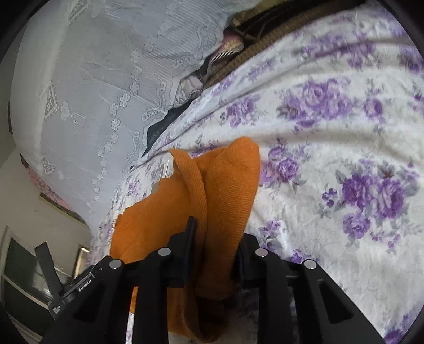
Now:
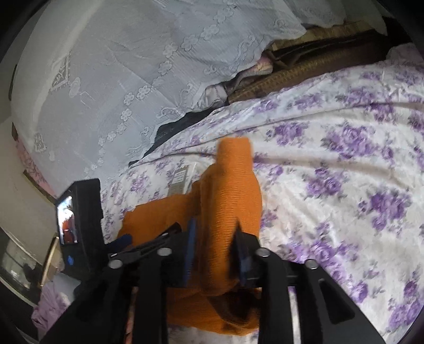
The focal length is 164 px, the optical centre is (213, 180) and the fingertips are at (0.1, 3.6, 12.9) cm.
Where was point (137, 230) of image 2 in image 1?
[124, 232]
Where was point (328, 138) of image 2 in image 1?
[285, 104]
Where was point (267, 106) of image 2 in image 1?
[224, 86]
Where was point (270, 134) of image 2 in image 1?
[224, 116]
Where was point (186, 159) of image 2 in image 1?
[163, 157]
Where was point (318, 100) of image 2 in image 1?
[271, 63]
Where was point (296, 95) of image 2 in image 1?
[253, 65]
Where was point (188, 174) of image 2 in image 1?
[163, 172]
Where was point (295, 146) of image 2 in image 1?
[247, 125]
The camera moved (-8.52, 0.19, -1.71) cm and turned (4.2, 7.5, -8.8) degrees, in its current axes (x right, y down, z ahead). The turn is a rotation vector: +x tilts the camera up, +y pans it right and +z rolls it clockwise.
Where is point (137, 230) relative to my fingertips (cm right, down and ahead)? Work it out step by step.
In image 1: (124, 232)
Lens distortion: too large to triangulate
Depth ≈ 24.7 cm
Right of the camera ≈ -13.0 cm
Down from the camera ≈ 8.4 cm
From the fingertips = (right, down, depth) − fingertips = (-13.0, 8.4, 24.7) − (0.1, 3.6, 12.9) = (-13.1, 4.8, 11.8) cm
Between the fingers? no
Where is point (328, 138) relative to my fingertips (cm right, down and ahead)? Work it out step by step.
In image 1: (285, 104)
Lens distortion: too large to triangulate
Depth ≈ 16.3 cm
Right of the camera ≈ 14.5 cm
Down from the camera ≈ -5.4 cm
From the fingertips = (right, down, depth) − fingertips = (14.5, -5.4, 16.3) − (0.1, 3.6, 12.9) = (14.4, -9.0, 3.4) cm
Between the fingers? no
